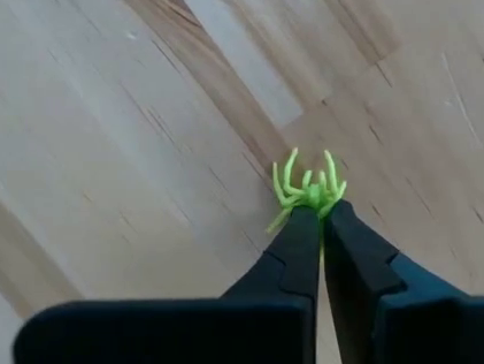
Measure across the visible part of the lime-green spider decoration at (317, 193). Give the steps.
Real span ≈ 1.8 cm
Edge pixels: (275, 190), (343, 195)
Apparent span = √((343 − 275)² + (195 − 190)²) = 68 px
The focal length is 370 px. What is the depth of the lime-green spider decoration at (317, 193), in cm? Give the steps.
Depth = focal length × real span / apparent span = 370 × 1.8 / 68 = 9.8 cm
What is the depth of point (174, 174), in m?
0.104
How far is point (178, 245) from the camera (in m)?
0.110
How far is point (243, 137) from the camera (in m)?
0.099
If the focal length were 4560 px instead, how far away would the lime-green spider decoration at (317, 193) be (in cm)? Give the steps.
Depth = focal length × real span / apparent span = 4560 × 1.8 / 68 = 120.7 cm
